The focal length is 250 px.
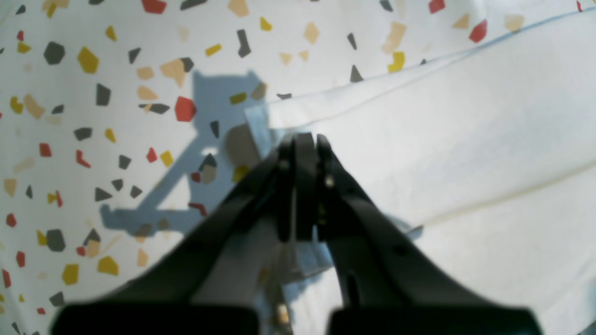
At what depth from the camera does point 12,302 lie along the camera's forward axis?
0.514ft

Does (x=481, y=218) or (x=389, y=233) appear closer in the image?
(x=389, y=233)

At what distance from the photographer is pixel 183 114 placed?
0.480 ft

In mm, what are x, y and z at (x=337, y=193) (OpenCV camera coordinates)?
(12, 8, 86)

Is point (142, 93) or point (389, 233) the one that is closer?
point (389, 233)

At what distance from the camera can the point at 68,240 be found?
153mm

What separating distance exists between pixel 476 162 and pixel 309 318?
0.436ft

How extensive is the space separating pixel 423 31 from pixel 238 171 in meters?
0.129

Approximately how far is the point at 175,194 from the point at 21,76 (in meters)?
0.115

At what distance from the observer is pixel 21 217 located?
153 mm

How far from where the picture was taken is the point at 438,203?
0.144m

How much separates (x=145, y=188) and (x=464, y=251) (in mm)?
191

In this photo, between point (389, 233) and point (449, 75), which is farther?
point (449, 75)

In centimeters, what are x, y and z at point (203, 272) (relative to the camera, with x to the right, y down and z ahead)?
(-2.2, 2.3, 5.6)

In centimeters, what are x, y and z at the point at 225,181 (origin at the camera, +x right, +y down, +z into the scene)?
(-4.5, 0.7, 14.9)

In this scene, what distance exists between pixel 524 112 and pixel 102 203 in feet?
0.816

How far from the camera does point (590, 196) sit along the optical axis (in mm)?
139

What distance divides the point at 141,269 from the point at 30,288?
0.075m

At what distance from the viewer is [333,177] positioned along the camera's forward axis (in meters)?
0.094

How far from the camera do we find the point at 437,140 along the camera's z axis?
14.1 cm

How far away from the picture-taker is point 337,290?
151 mm
